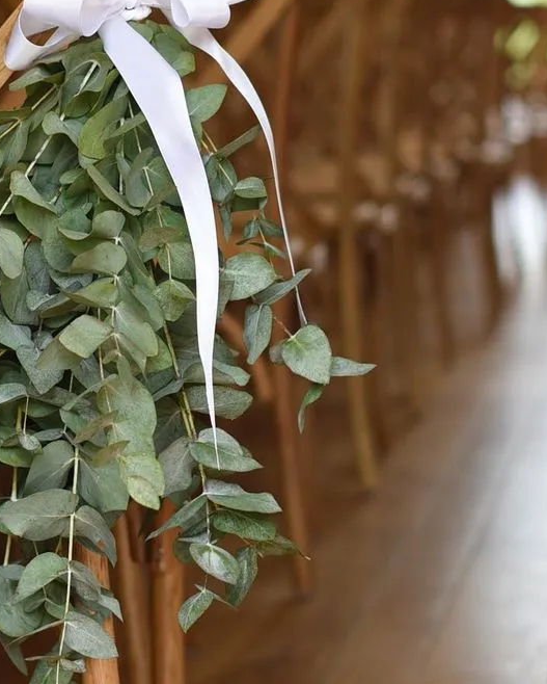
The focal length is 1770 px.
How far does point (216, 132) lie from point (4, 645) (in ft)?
5.04

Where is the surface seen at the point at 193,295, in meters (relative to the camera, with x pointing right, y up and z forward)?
(-0.06, 0.04, 1.44)

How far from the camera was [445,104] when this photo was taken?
197 inches

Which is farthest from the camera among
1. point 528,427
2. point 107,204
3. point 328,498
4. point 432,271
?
point 432,271

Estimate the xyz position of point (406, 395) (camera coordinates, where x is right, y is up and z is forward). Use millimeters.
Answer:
(299, -120, 4003)

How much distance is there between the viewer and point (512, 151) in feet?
18.8

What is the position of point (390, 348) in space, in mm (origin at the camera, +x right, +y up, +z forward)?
(319, -18, 4827)

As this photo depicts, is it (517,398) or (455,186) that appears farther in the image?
(455,186)

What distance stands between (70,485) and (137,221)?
0.22 metres

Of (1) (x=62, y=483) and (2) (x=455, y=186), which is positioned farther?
(2) (x=455, y=186)

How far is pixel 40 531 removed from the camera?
1391 millimetres

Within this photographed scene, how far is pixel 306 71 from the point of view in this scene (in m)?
3.81

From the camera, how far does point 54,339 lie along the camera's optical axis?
1397 millimetres

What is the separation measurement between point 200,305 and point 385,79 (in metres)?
2.32

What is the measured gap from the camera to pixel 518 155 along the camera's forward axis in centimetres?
714

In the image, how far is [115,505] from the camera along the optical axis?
1392mm

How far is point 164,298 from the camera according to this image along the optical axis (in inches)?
55.7

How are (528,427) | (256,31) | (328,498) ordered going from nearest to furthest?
(256,31)
(328,498)
(528,427)

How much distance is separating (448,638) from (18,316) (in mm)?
1148

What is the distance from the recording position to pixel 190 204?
54.5 inches

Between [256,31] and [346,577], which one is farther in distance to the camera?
[346,577]

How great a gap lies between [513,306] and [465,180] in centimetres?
49

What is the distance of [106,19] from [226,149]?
14 cm
